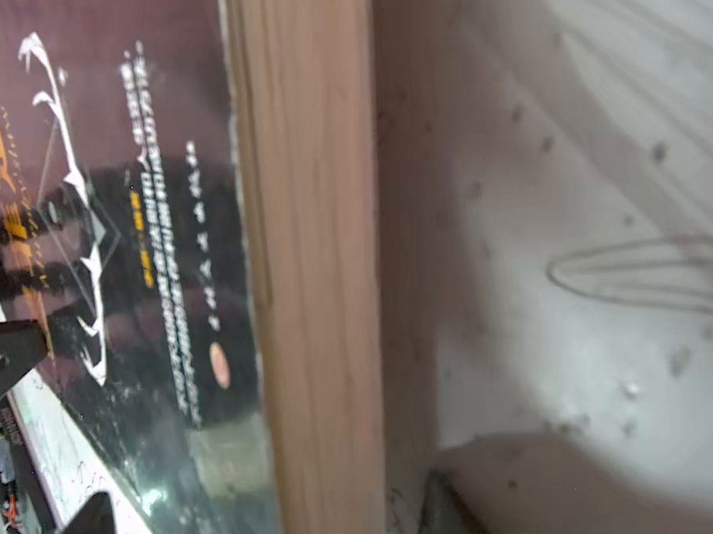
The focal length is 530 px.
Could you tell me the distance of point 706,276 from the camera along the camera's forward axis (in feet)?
0.22

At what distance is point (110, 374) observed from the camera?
128 mm

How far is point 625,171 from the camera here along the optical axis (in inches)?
2.77

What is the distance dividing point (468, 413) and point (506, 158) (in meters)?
0.04

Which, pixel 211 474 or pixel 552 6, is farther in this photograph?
pixel 211 474

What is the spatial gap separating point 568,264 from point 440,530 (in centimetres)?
4.6

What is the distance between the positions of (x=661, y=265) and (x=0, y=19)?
0.15 metres

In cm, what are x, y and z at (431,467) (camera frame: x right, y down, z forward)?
(1.2, 3.3, 10.3)

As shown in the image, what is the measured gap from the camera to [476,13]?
7.8cm

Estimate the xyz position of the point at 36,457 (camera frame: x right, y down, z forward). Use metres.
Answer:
(-0.252, 0.140, 0.398)

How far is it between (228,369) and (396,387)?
0.124 feet

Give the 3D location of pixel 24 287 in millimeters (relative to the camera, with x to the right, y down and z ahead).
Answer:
(-122, 8, 182)

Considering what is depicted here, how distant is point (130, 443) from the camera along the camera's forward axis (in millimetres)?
131

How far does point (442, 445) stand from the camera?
10.0cm

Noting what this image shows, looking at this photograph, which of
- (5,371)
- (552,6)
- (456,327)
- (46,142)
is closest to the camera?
(552,6)

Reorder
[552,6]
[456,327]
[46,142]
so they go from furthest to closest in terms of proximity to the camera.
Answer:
[46,142] > [456,327] > [552,6]

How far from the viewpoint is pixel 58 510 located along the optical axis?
0.37 meters

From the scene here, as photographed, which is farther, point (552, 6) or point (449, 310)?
point (449, 310)

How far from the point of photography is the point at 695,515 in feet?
0.25

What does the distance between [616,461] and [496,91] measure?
49 mm

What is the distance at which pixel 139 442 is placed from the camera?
12.3cm

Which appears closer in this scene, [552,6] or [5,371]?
[552,6]

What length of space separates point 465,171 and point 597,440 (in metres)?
0.04
